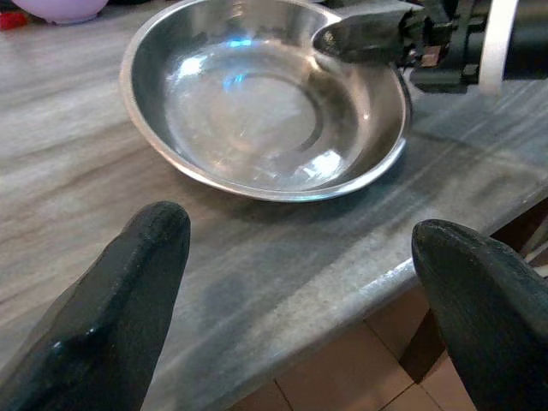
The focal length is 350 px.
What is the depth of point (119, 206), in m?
0.180
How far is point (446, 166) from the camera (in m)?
0.201
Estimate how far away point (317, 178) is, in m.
0.195
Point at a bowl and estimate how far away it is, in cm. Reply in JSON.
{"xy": [261, 117], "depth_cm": 23.0}
